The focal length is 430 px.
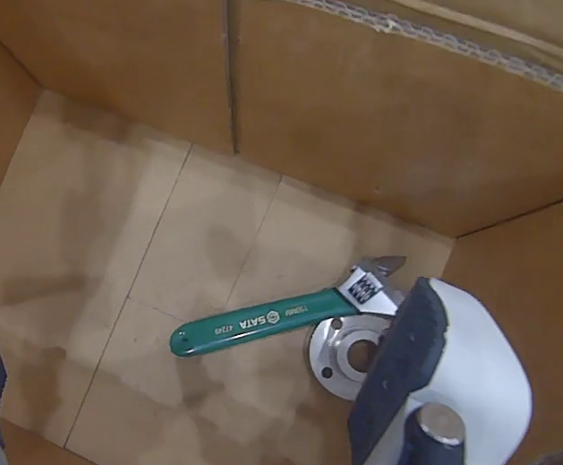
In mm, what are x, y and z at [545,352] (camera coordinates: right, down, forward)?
(89, 41, 158)

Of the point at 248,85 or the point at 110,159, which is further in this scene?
the point at 110,159

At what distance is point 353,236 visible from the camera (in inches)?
11.08

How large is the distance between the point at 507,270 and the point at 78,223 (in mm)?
247

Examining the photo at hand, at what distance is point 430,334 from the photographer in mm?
95

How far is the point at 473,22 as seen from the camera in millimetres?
130

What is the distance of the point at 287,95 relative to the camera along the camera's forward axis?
190 millimetres

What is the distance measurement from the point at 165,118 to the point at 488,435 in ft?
0.772

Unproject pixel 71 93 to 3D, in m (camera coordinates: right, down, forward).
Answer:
(-0.142, -0.093, 0.276)

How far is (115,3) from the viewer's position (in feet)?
0.535

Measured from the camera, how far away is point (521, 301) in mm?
186

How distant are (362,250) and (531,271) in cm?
10.5

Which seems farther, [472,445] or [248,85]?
[248,85]

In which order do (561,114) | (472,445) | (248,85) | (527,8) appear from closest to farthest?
(472,445), (527,8), (561,114), (248,85)

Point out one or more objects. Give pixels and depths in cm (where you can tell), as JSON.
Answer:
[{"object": "wrench", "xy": [263, 323], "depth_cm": 25.5}, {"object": "metal ring", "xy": [339, 357]}]

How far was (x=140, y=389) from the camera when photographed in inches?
10.15

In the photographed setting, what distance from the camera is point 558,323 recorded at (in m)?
0.158

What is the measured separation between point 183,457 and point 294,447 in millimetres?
71
